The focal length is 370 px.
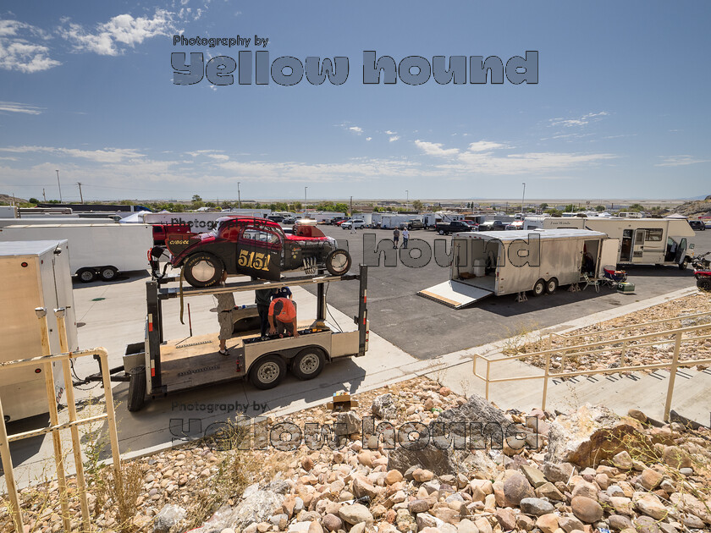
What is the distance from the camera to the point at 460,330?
37.2ft

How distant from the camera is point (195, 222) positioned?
102ft

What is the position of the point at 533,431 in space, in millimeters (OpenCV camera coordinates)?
(2679, 2488, 5520)

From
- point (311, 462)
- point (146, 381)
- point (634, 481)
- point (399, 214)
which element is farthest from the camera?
point (399, 214)

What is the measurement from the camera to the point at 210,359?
26.3ft

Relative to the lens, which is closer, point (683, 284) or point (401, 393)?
point (401, 393)

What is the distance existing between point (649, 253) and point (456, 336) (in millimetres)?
17348

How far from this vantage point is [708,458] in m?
4.07

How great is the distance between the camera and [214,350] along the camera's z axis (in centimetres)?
844

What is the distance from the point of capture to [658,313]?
503 inches

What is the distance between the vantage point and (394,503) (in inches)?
161

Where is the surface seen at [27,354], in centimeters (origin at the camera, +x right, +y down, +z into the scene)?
(-497, 133, 556)

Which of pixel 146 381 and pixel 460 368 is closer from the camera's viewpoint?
pixel 146 381

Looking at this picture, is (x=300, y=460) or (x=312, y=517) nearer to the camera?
(x=312, y=517)

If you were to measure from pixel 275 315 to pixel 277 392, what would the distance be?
158 centimetres

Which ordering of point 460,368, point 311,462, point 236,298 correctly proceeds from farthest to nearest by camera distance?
point 236,298 > point 460,368 > point 311,462

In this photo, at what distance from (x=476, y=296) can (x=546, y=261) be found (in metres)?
3.48

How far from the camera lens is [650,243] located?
825 inches

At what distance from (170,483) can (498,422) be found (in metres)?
4.72

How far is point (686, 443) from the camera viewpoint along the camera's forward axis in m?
4.34

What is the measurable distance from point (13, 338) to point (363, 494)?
18.4 ft

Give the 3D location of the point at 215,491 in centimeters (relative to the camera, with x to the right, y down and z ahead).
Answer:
(-176, 282, 461)

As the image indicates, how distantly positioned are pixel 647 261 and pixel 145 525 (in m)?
25.6
